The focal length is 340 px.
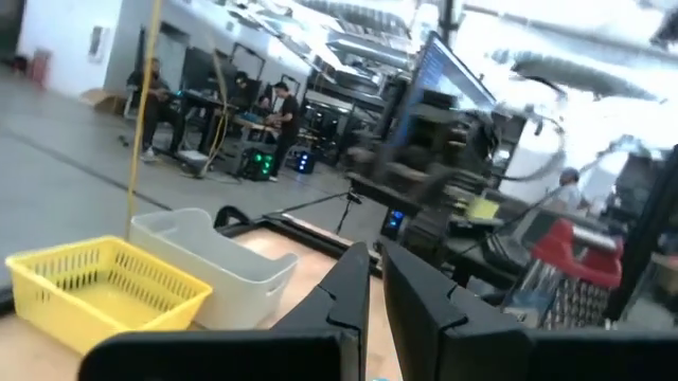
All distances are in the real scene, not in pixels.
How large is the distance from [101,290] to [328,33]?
4924mm

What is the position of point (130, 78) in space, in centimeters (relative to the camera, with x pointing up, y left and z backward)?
(169.9, 309.3, -498.0)

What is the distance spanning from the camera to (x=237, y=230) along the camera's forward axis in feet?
2.314

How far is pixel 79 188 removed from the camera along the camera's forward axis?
259.0 cm

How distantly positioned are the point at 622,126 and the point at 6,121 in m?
6.543

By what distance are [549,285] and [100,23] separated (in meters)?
6.326

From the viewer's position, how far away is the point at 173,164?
13.197ft

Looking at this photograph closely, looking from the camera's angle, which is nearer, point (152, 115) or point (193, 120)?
point (152, 115)

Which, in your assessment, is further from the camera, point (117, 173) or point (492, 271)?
point (117, 173)

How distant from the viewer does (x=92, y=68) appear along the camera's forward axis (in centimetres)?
497.9

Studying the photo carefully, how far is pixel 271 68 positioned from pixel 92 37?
266.9 cm

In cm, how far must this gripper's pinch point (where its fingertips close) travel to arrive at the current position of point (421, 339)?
4.1

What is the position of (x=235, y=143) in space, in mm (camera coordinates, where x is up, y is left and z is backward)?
(657, 1361, -4391)

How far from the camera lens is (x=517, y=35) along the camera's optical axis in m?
3.788

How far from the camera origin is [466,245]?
1089mm

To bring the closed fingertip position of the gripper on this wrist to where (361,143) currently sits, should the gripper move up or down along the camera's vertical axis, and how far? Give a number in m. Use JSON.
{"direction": "up", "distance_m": 0.089}

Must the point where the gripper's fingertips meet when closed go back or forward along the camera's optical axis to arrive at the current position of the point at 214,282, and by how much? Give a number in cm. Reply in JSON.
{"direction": "forward", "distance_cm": 26.9}

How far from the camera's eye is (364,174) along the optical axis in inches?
18.14

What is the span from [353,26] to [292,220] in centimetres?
448.2

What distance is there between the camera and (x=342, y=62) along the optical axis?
4.796m

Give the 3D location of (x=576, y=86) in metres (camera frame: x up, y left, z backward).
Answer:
(1.193, -2.583, -3.733)

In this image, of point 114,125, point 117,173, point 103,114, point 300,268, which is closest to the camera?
point 300,268

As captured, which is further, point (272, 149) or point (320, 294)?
point (272, 149)

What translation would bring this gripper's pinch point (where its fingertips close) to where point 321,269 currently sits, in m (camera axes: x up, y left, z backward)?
(-0.132, 0.051, -0.585)

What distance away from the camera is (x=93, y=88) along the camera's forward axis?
5.021 meters

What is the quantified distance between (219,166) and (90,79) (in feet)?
8.498

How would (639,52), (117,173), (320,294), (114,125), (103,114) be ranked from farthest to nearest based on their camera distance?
(103,114)
(114,125)
(639,52)
(117,173)
(320,294)
